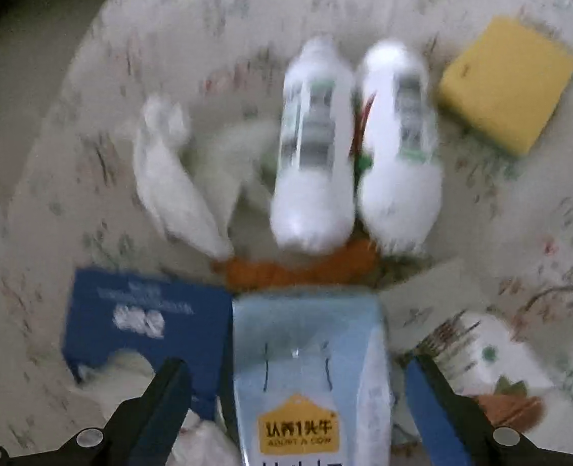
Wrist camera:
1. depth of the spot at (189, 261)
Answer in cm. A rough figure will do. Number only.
16
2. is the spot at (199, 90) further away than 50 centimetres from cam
no
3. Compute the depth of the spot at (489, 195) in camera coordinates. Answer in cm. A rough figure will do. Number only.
15
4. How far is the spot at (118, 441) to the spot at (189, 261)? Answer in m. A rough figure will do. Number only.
0.11
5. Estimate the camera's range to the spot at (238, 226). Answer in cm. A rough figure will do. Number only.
17
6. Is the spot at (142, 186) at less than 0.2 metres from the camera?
yes
